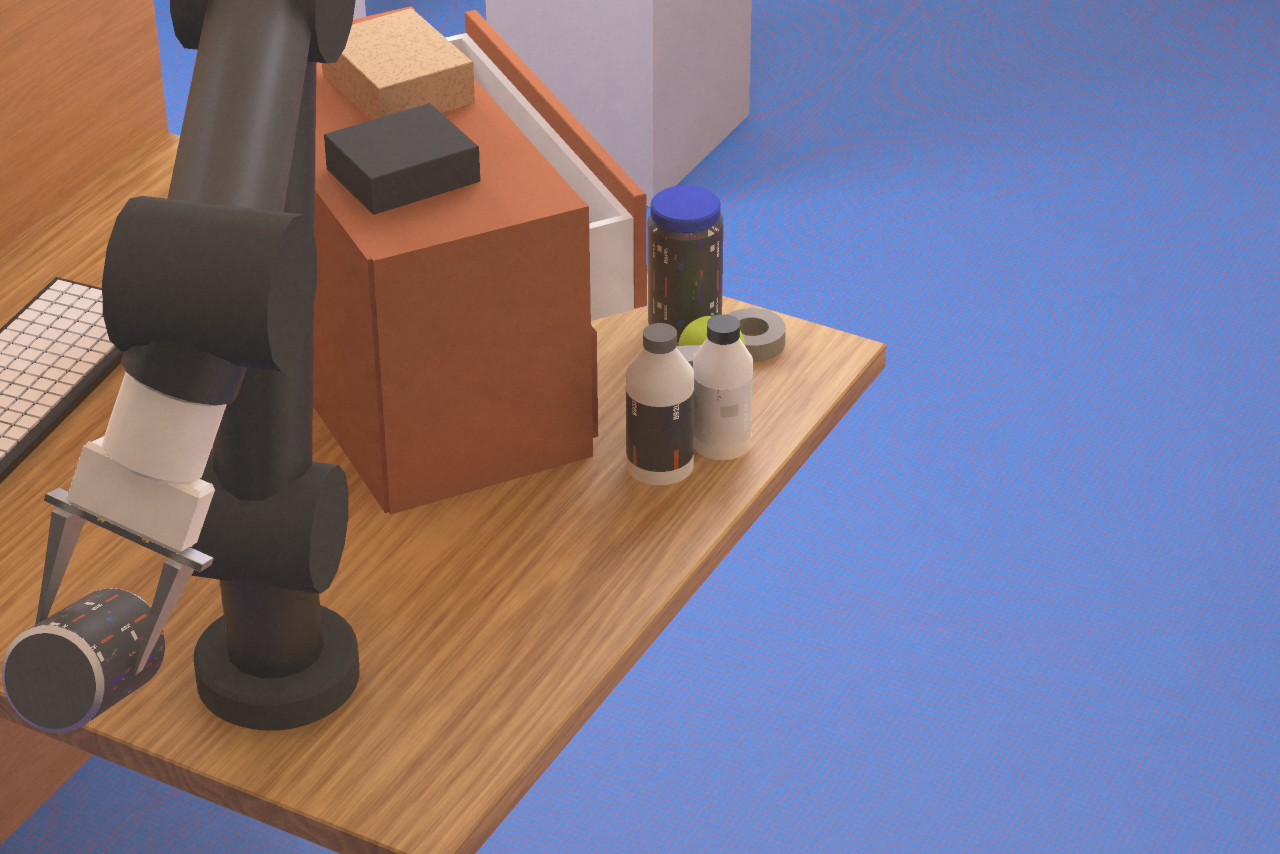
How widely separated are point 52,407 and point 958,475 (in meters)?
1.477

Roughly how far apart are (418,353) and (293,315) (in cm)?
62.6

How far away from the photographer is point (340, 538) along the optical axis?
2.387 metres

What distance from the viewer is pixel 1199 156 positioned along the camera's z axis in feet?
14.843

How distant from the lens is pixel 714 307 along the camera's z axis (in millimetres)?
2846

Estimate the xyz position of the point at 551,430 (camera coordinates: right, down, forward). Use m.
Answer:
(-0.080, 0.003, 2.673)

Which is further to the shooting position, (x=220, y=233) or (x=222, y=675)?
(x=222, y=675)

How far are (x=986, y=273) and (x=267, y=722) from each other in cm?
207.9

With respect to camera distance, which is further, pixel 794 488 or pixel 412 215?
pixel 794 488

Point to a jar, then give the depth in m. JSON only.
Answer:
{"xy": [684, 256], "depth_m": 2.796}

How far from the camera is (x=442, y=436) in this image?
103.16 inches

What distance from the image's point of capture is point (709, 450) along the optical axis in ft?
8.870

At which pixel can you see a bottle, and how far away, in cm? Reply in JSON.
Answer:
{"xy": [722, 391], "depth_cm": 266.1}

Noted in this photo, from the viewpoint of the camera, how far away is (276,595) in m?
2.359

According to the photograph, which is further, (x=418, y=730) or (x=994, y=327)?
(x=994, y=327)

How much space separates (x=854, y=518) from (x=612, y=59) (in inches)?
34.59

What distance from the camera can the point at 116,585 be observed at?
2.562m

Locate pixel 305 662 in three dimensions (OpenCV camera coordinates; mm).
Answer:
(-273, 193, 2414)

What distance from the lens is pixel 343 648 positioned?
8.001ft
